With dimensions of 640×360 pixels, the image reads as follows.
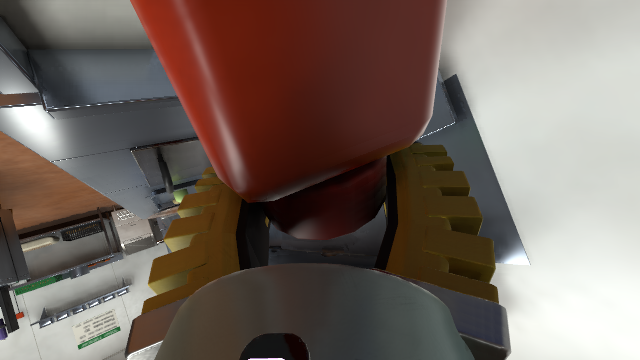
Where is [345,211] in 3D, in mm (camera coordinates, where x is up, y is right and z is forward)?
(-11, 9, 89)

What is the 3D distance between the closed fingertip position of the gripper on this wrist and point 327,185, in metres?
0.036

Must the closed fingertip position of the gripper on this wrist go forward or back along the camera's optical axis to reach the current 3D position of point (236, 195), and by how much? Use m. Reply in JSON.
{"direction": "back", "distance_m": 0.022}

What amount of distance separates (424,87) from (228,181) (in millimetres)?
60

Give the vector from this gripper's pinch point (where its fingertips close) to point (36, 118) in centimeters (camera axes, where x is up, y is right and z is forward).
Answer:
(6.5, -28.2, 13.6)

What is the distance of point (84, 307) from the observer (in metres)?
4.457

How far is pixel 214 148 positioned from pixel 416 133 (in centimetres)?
6.0

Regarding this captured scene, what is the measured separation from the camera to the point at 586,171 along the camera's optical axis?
427mm

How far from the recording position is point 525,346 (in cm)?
58.8

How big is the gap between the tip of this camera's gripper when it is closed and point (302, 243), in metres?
1.425

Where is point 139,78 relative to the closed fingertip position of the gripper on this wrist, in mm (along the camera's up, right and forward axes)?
(78, -131, 67)

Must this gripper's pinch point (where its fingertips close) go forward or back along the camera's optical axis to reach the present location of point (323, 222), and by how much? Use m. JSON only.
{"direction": "back", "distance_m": 0.029}

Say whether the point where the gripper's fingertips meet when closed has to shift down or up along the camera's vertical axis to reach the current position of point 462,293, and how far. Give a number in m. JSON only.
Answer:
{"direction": "down", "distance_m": 0.019}

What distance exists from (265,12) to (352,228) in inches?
2.82

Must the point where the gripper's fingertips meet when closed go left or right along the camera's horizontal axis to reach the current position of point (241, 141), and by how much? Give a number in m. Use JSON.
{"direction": "left", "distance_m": 0.020}

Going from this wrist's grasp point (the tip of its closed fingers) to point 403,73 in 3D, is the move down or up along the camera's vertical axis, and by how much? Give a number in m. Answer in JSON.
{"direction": "up", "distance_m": 0.032}

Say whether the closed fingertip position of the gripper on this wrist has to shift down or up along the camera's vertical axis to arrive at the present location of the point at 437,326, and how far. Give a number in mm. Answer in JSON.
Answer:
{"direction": "down", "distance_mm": 20}

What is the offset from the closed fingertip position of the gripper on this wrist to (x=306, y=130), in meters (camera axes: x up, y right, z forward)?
(0.017, -0.005, -0.055)

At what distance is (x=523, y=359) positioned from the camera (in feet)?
1.967

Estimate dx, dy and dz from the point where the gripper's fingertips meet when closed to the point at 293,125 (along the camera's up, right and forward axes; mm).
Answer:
(17, -8, -57)
